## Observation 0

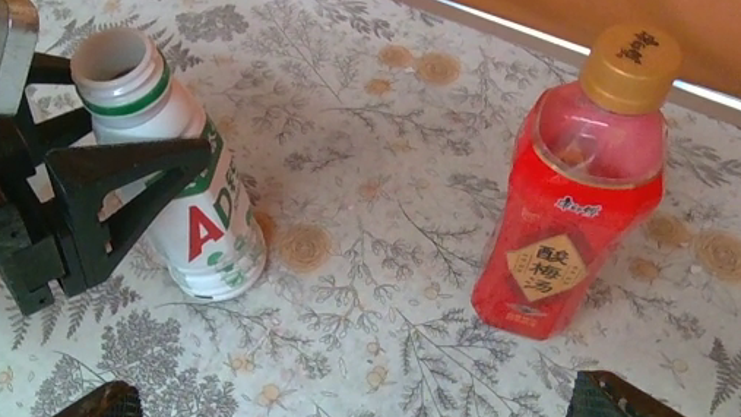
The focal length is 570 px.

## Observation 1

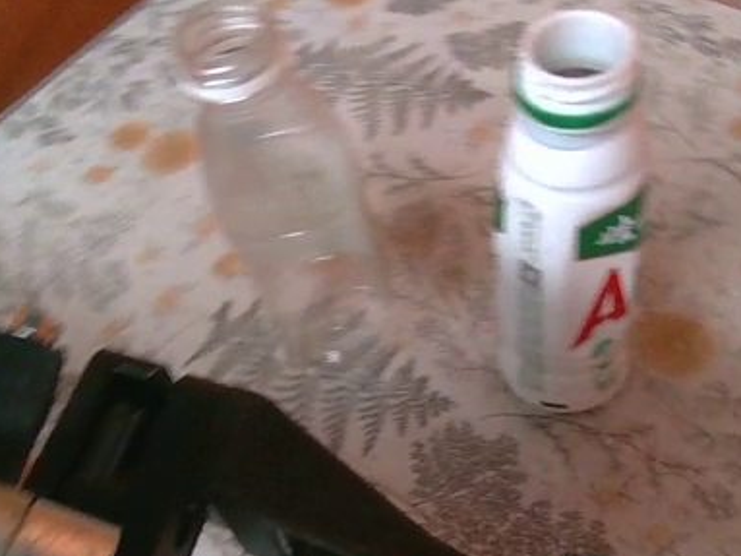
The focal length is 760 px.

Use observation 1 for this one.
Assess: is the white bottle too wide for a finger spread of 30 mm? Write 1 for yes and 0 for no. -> 1
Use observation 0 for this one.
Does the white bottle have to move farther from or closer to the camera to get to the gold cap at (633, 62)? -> closer
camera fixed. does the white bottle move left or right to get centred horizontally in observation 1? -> left
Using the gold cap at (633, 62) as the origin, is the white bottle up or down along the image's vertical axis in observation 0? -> down
